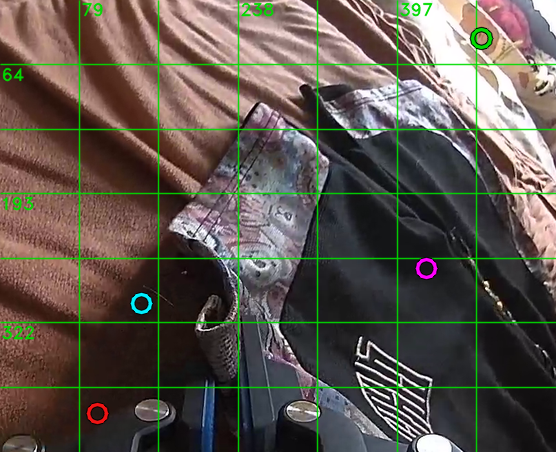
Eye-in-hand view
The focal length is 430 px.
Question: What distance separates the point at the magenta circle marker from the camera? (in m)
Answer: 0.34

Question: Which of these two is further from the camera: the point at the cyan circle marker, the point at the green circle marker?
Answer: point at the green circle marker

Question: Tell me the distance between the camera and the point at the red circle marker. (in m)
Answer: 0.15

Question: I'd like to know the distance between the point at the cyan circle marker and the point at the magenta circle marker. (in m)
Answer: 0.24

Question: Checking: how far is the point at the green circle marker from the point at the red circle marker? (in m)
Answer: 1.75

